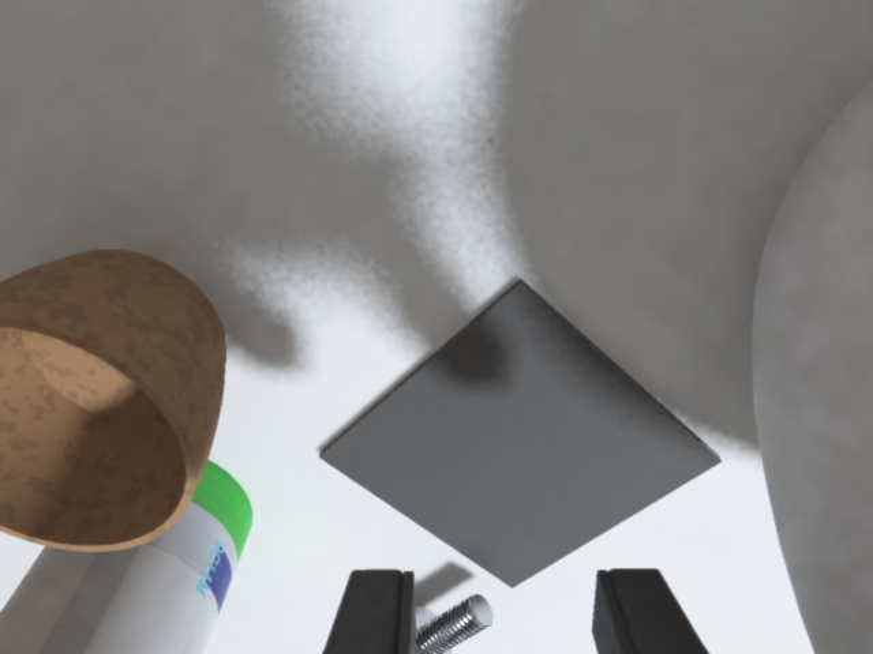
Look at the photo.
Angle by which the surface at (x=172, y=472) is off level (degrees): 82
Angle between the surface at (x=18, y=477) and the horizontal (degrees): 84
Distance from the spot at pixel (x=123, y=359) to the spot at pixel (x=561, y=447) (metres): 0.106
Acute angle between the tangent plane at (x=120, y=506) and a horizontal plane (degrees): 84
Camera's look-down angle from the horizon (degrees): 58
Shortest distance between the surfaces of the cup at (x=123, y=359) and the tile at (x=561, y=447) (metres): 0.031
